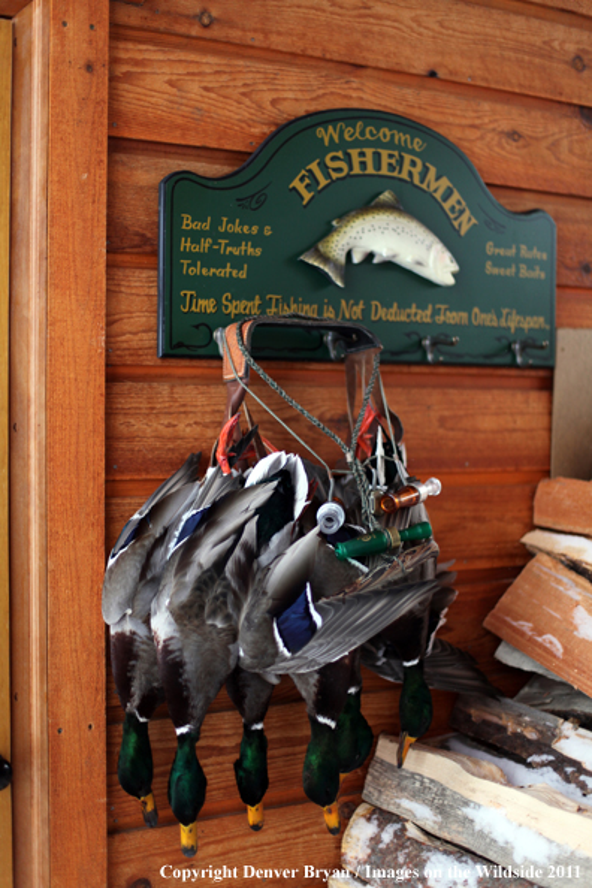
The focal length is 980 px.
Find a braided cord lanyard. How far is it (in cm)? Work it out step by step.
Position in the image: (326, 429)
Endpoints: (239, 325), (378, 526)
Span in the image = √((378 - 239)² + (526 - 325)²) = 244 px
Actual span ≈ 30.7 cm
Distance = focal length · actual span / span in the image = 980 · 30.7 / 244 = 123.3 cm
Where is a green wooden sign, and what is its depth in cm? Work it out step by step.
Position in the image: (356, 247)
Endpoints: (162, 229), (553, 268)
Span in the image = √((553 - 162)² + (268 - 229)²) = 393 px
Actual span ≈ 58.0 cm
Distance = focal length · actual span / span in the image = 980 · 58.0 / 393 = 144.6 cm
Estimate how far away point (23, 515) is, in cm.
135.6
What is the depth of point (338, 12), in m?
1.448
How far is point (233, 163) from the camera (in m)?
1.407
